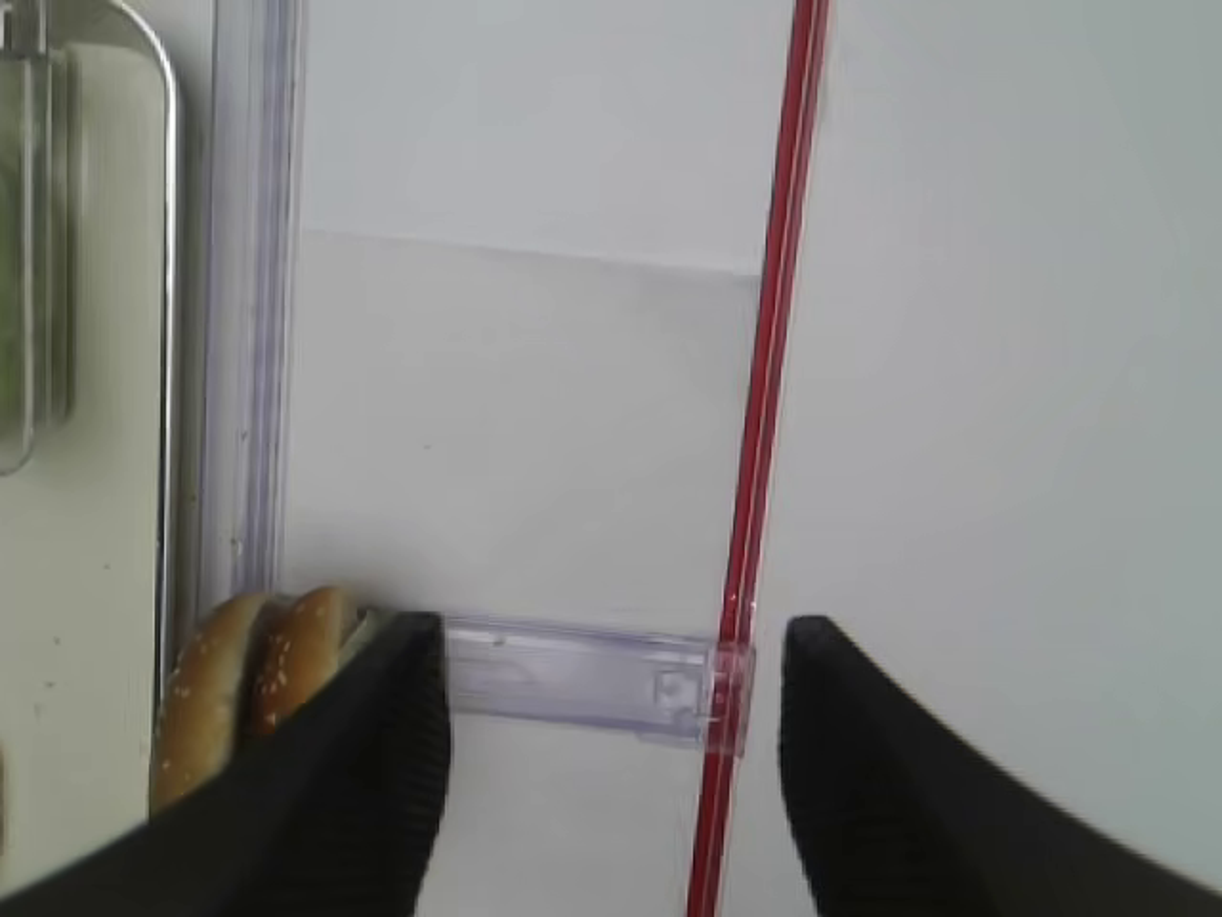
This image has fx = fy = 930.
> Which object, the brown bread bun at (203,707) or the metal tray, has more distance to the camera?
the metal tray
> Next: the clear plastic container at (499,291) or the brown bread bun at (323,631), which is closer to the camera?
the brown bread bun
